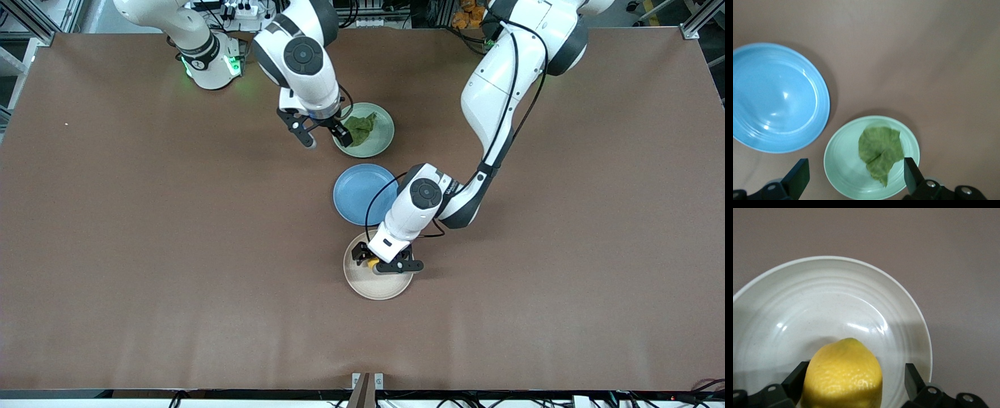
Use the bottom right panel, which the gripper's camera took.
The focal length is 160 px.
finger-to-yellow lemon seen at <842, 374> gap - 5.9 cm.
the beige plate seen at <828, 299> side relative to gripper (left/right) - Left.
